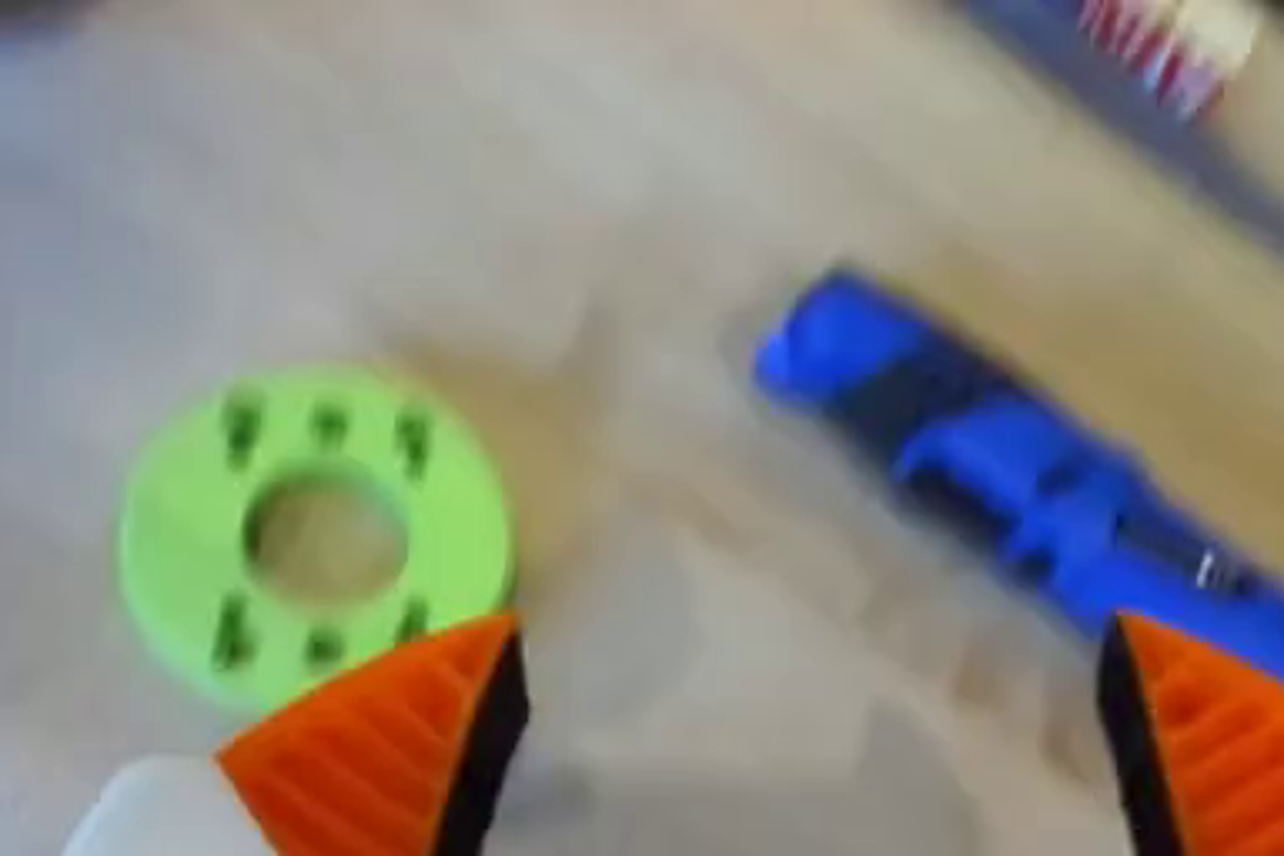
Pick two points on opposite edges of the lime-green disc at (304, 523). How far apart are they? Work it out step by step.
Physical size ≈ 8.8 cm
Edge pixels: (129, 602), (480, 445)
Apparent size = √((480 − 129)² + (602 − 445)²) = 385 px
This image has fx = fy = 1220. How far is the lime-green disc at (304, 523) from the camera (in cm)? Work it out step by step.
Distance = focal length × physical size ÷ apparent size = 1220 × 8.8 ÷ 385 = 27.9 cm
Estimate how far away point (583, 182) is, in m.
0.36
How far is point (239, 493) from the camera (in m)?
0.29
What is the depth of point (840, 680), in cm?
35.3
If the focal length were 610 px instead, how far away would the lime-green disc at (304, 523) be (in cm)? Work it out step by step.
Distance = focal length × physical size ÷ apparent size = 610 × 8.8 ÷ 385 = 13.9 cm
